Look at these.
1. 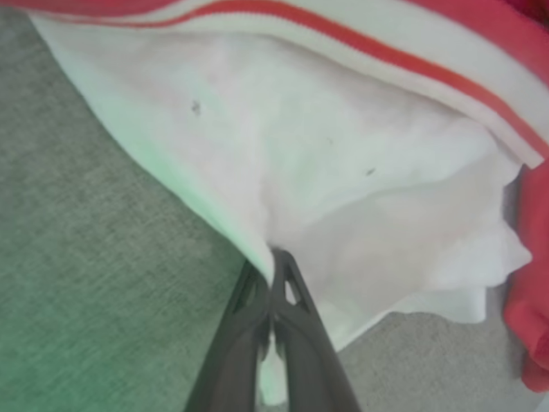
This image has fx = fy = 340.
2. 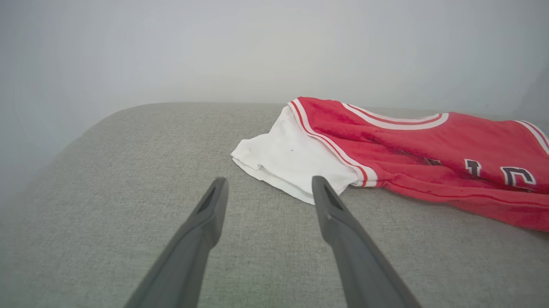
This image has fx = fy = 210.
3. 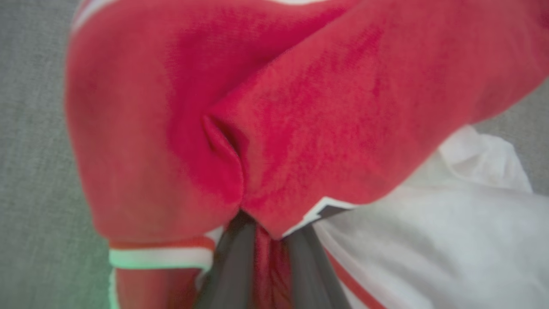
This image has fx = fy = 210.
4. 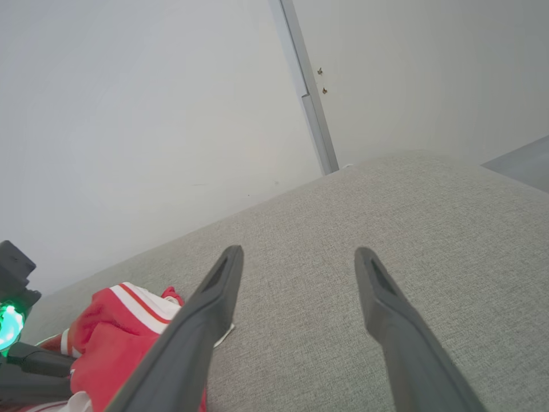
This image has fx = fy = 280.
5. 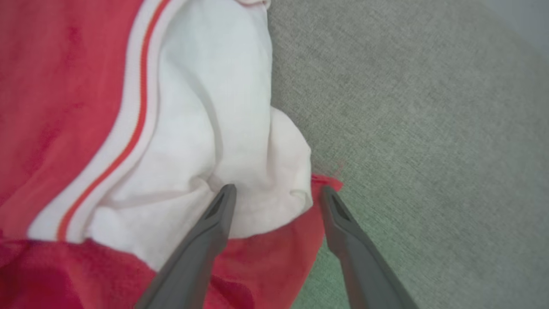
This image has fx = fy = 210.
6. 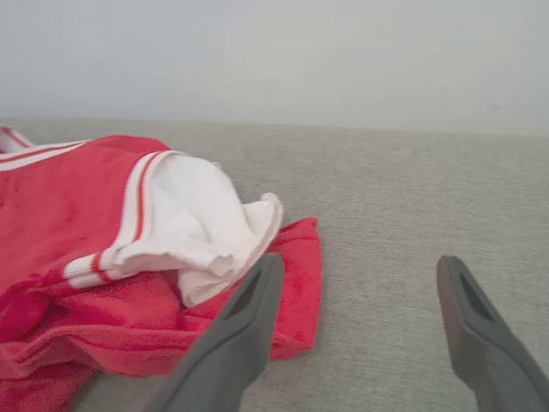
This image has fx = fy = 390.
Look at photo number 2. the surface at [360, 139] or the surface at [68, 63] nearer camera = surface at [360, 139]
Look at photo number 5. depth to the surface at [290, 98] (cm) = 11.9
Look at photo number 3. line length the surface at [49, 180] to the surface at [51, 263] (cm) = 3.6
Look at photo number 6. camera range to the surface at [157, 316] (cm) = 18.1
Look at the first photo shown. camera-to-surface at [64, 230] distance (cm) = 8.9
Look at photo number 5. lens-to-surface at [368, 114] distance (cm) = 12.1
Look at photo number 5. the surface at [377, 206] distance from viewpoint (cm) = 11.6
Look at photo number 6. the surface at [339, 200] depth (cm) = 26.9
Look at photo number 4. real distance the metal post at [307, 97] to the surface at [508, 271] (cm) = 47.9
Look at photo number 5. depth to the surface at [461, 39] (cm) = 13.6
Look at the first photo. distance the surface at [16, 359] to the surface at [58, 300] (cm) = 2.0
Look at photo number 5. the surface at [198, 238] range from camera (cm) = 7.5
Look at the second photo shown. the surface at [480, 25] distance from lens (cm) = 42.9
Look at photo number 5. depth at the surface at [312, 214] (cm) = 10.7
